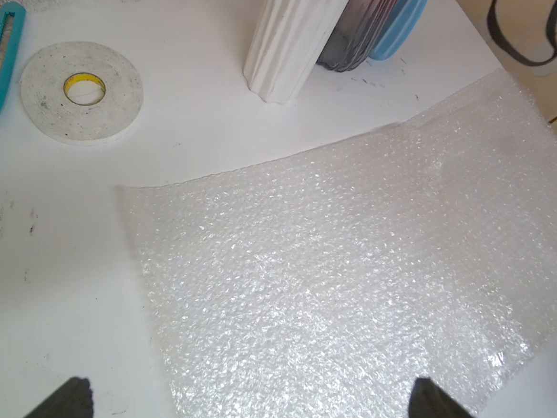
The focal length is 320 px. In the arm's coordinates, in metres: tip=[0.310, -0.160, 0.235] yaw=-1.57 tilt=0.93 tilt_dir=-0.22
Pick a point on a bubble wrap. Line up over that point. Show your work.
Bubble wrap: pixel (364, 275)
Spot straight below the gripper: (184, 375)
Gap right in the picture ≈ 0.195 m
Gap up in the picture ≈ 0.095 m
Picture right, in the arm's axes = (cos(yaw), sin(yaw)) = (cos(-1.57), sin(-1.57)) = (0.001, -1.000)
Picture up, in the arm's axes = (-sin(yaw), cos(yaw)) = (1.000, 0.001)
Move = gap right × picture right + gap up × picture up = 0.195 × (0.001, -1.000) + 0.095 × (1.000, 0.001) = (0.095, -0.195) m
Target = tip + move = (0.310, -0.160) + (0.095, -0.195) = (0.405, -0.355) m
Distance to move = √(0.095² + (-0.195)²) = 0.217 m
Lined up to begin with (within 0.02 m)? 0.217 ≥ 0.02, so no
